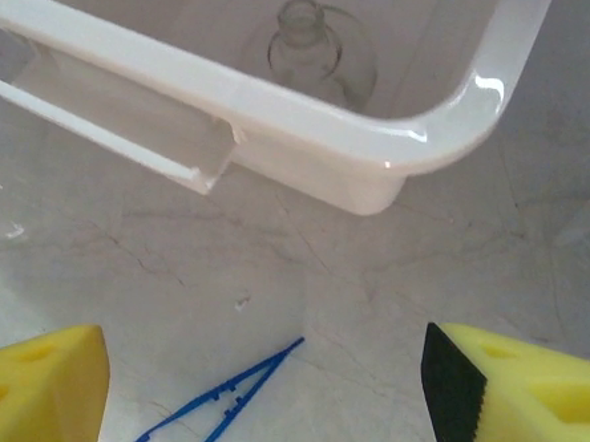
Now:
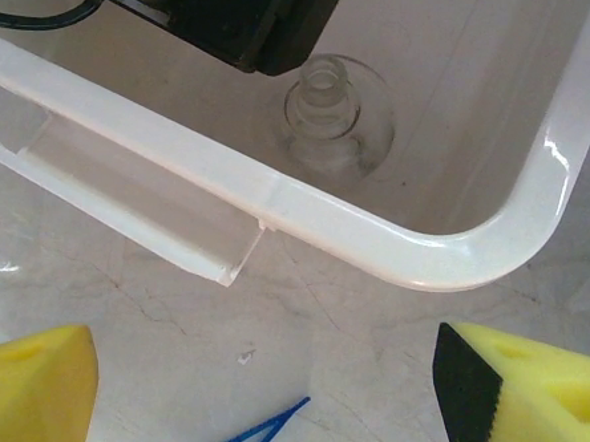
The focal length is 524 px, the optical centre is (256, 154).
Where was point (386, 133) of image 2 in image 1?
[371, 81]
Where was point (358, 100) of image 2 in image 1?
[338, 43]
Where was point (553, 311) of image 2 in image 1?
[541, 247]
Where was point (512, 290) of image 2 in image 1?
[500, 228]
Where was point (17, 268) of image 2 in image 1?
[21, 230]
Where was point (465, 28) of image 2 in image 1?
out of view
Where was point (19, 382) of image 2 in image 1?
on the gripper
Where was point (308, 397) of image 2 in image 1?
[303, 338]
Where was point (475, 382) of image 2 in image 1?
on the gripper
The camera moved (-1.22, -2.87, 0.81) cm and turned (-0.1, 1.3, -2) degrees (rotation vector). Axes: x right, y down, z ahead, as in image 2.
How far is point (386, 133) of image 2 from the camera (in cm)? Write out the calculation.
Same point in image 1: (371, 81)
Lens distortion: small
With the camera's turn undone = (371, 81) rotated by (0.1, -1.3, 2) degrees = (361, 84)
Shift in y = 84 - 133 = -49 px
Pixels from centre = 84 - 154 = -70 px
Depth = (focal length * move down - pixels from centre * move ahead) / shift = (524 * (-2.87) - (-70) * 0.81) / (-49) = (-1503.88 - (-56.7)) / (-49) = -1447.18 / (-49) = 29.5 cm
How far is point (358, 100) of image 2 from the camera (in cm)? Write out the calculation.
Same point in image 1: (338, 43)
Lens distortion: small
With the camera's turn undone = (338, 43) rotated by (0.1, -1.3, 2) degrees = (330, 45)
Shift in y = 45 - 100 = -55 px
Pixels from centre = 45 - 154 = -109 px
Depth = (focal length * move down - pixels from centre * move ahead) / shift = (524 * (-2.87) - (-109) * 0.81) / (-55) = (-1503.88 - (-88.29)) / (-55) = -1415.59 / (-55) = 25.7 cm
